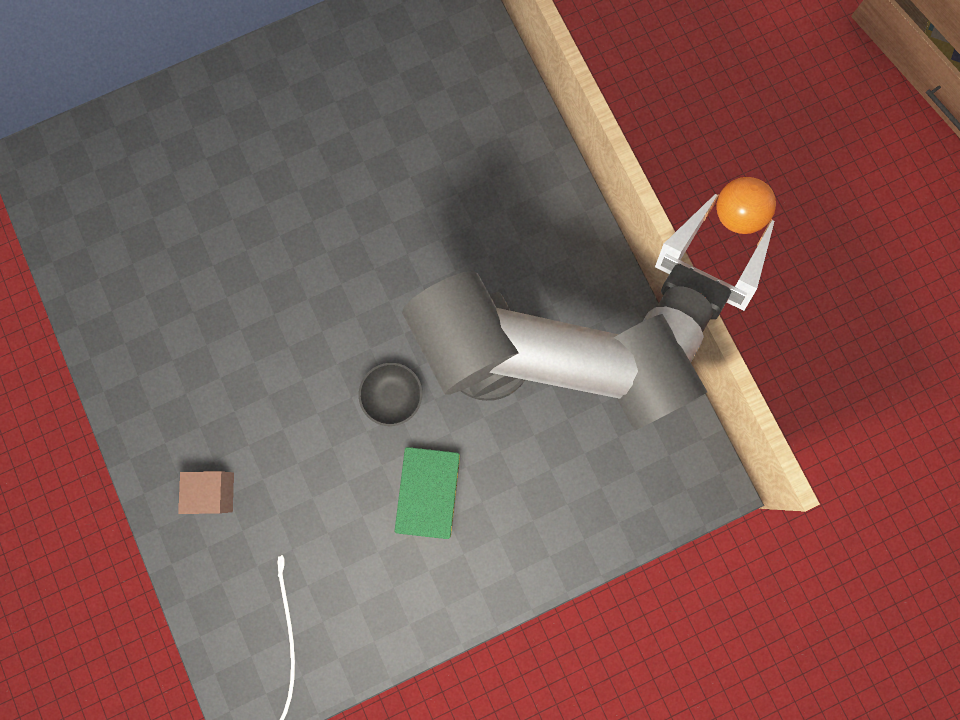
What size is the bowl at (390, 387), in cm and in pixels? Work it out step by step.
True size ≈ 8.4 cm
Endpoints: (390, 363), (390, 425)
Size in pixels = 425 - 363 = 62 px
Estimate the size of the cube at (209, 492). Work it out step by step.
True size ≈ 6.5 cm
Endpoints: (179, 492), (232, 492)
Size in pixels = 232 - 179 = 53 px
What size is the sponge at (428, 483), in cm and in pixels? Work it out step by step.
True size ≈ 11.1 cm
Endpoints: (422, 535), (432, 450)
Size in pixels = √((432 - 422)² + (535 - 450)²) = 86 px
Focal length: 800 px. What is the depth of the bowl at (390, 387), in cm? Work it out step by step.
Distance = focal length · true size / size in pixels = 800 · 8.4 / 62 = 108.4 cm
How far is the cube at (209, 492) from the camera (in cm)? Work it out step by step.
Distance = focal length · true size / size in pixels = 800 · 6.5 / 53 = 98.1 cm
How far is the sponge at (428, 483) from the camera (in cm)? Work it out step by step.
Distance = focal length · true size / size in pixels = 800 · 11.1 / 86 = 103.3 cm
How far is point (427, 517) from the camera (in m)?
1.039
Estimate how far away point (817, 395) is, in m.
1.861
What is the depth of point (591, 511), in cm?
106.6
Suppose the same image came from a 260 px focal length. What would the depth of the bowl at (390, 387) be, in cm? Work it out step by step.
Distance = focal length · true size / size in pixels = 260 · 8.4 / 62 = 35.2 cm
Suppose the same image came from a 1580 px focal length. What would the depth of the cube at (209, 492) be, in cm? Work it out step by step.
Distance = focal length · true size / size in pixels = 1580 · 6.5 / 53 = 193.8 cm
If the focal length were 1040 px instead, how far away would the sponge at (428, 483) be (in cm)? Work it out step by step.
Distance = focal length · true size / size in pixels = 1040 · 11.1 / 86 = 134.2 cm
